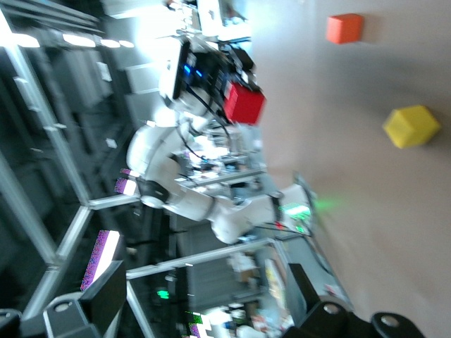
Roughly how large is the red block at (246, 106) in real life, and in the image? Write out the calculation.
Actual span ≈ 6.0 cm
Endpoints: (225, 99), (261, 112)
Span in the image = √((261 − 225)² + (112 − 99)²) = 38 px
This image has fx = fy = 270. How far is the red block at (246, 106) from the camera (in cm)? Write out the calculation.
Depth = focal length × actual span / span in the image = 270 × 6.0 / 38 = 42.6 cm
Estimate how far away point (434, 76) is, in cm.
43.2
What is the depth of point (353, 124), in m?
0.68
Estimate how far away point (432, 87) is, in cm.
44.1
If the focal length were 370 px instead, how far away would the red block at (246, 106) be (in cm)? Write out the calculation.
Depth = focal length × actual span / span in the image = 370 × 6.0 / 38 = 58.4 cm
